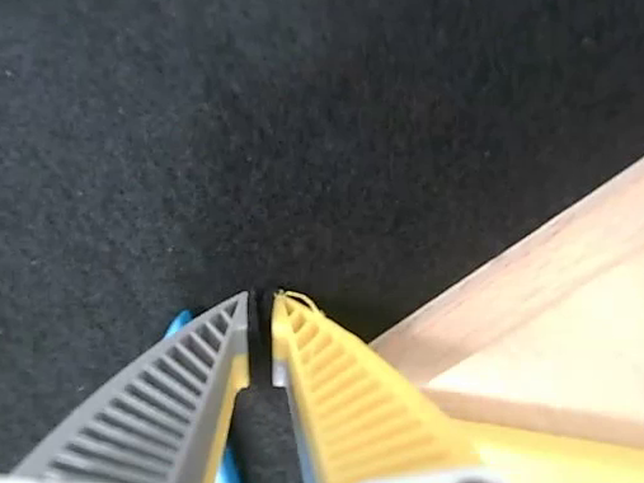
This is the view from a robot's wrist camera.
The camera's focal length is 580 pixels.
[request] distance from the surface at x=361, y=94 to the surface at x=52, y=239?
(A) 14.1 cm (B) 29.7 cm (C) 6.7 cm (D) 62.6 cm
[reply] C
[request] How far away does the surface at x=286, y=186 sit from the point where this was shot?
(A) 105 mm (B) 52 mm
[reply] A
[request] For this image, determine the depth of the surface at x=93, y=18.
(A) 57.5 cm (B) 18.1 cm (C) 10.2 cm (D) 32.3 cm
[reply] C
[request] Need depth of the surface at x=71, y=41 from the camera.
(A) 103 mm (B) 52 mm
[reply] A
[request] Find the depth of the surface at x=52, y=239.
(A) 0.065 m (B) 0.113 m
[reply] B
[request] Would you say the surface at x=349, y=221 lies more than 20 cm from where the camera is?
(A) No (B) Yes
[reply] A
